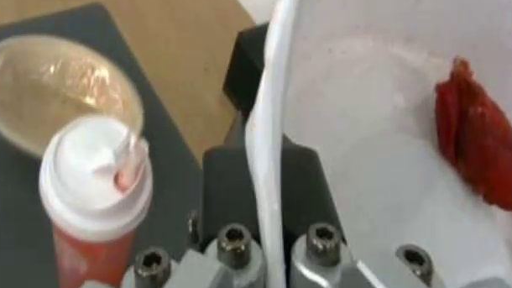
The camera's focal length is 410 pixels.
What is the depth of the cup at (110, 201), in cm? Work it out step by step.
Real size ≈ 7.9 cm
Edge pixels: (48, 214), (151, 193)
Size in the image = √((151 − 48)² + (214 − 193)²) = 105 px
Depth = focal length × real size / size in the image = 410 × 7.9 / 105 = 30.8 cm
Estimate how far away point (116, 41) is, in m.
0.70
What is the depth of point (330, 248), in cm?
9.2
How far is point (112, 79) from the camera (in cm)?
55.8
